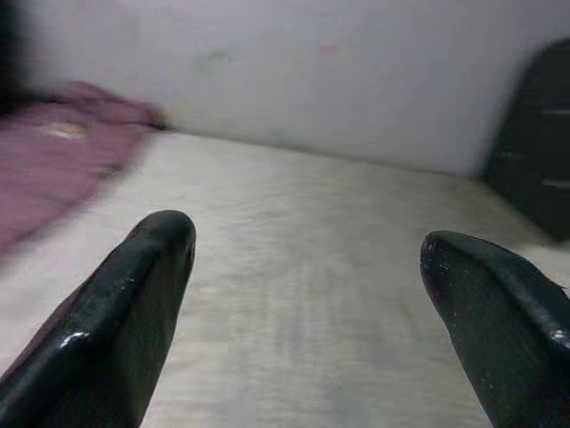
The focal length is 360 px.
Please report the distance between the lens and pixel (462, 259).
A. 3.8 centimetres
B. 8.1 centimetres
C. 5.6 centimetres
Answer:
B
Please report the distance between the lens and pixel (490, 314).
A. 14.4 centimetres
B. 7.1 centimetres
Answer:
B
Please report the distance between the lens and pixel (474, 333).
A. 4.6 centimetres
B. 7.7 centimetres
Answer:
B
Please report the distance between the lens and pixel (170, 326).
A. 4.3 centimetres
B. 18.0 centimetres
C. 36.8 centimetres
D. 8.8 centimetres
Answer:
D
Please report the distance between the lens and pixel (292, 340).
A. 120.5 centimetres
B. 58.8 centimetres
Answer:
B
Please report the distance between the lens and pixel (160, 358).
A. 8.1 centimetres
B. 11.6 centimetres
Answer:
A
